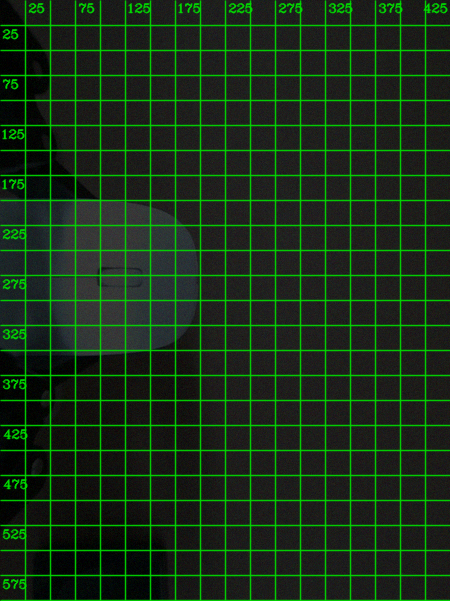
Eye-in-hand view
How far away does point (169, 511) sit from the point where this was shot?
approx. 9.4 inches
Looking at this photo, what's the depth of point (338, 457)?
approx. 9.4 inches
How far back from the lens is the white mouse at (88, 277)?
approx. 5.2 inches
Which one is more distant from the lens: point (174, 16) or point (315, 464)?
point (174, 16)
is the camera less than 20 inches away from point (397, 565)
yes
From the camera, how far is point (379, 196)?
approx. 10.1 inches
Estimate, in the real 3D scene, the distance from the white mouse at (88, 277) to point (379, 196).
approx. 8.4 inches
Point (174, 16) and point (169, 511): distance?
approx. 14.2 inches
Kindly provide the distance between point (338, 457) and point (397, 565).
approx. 2.9 inches
